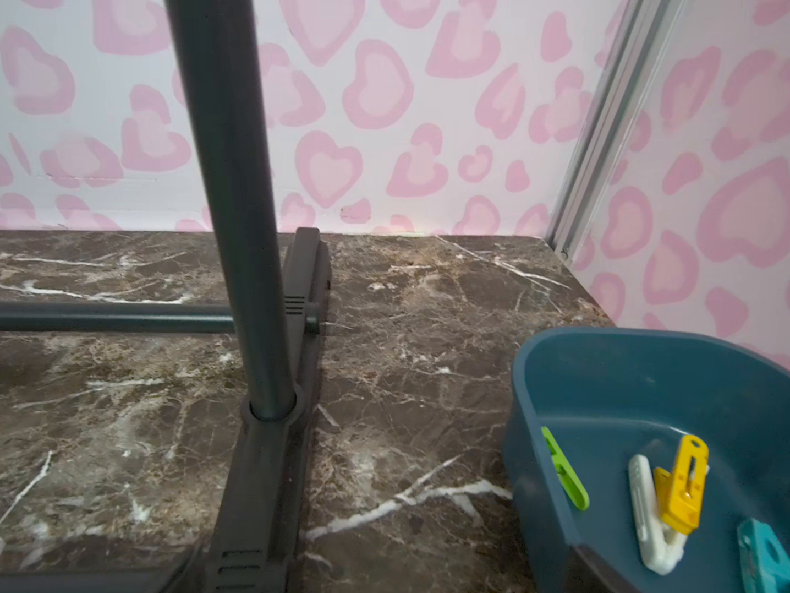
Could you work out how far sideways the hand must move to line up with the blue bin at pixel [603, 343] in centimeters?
Roughly 12.7 cm to the right for the blue bin.
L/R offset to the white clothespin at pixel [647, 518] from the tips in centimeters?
It comes to 13.4 cm to the right.
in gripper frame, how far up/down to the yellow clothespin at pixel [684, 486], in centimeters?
For the arm to point straight at the yellow clothespin at pixel [684, 486], its up/down shift in the gripper's frame is 6.0 cm down.
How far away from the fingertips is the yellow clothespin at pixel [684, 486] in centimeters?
Around 17.8 cm, I'd say.
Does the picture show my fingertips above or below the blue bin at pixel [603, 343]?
The fingertips appear below the blue bin at pixel [603, 343] in the picture.
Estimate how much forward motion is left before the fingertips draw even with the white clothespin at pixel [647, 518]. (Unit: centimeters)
6.9 cm from the fingertips.
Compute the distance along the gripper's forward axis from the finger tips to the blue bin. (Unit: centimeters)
12.9 cm more.
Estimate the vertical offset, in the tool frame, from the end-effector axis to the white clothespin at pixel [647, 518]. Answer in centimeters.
The TCP, moving up or down in the end effector's frame to center on the white clothespin at pixel [647, 518], needs to go 7.7 cm down.
